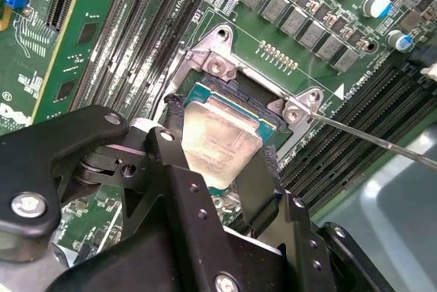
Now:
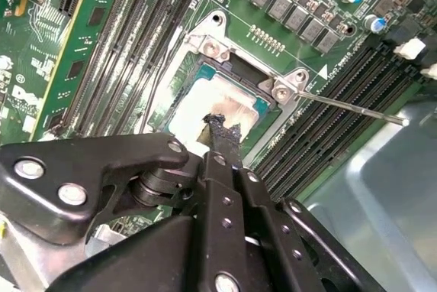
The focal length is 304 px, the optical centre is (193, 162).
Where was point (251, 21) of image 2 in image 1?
[260, 37]
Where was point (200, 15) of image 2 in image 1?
[204, 30]
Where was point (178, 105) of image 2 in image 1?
hidden
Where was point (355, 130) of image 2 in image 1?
[372, 153]
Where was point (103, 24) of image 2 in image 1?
[95, 40]
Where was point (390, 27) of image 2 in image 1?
[416, 44]
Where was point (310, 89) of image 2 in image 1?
[325, 110]
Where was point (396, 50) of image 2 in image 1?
[423, 71]
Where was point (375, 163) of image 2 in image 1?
[393, 189]
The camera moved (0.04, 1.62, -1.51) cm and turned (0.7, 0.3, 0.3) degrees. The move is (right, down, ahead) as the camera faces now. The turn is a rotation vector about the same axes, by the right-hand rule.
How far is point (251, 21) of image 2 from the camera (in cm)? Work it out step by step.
Same point in image 1: (260, 37)
Lens distortion: small
With the camera's turn undone = (260, 37) rotated by (-0.7, -0.3, -0.3) degrees = (257, 41)
Shift in y = 41 − 21 = 20 px
Pixels from centre = 41 − 162 = -121 px
Depth = (focal length × move down − pixels from centre × move ahead) / shift = (304 × 1.62 − (-121) × (-1.51)) / 20 = (492.48 − 182.71) / 20 = 309.77 / 20 = 15.5 cm
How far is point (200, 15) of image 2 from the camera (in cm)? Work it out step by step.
Same point in image 1: (204, 30)
Lens distortion: small
With the camera's turn undone = (204, 30) rotated by (-0.7, -0.3, -0.3) degrees = (202, 34)
Shift in y = 34 − 15 = 19 px
Pixels from centre = 34 − 162 = -128 px
Depth = (focal length × move down − pixels from centre × move ahead) / shift = (304 × 1.62 − (-128) × (-1.51)) / 19 = (492.48 − 193.28) / 19 = 299.2 / 19 = 15.7 cm
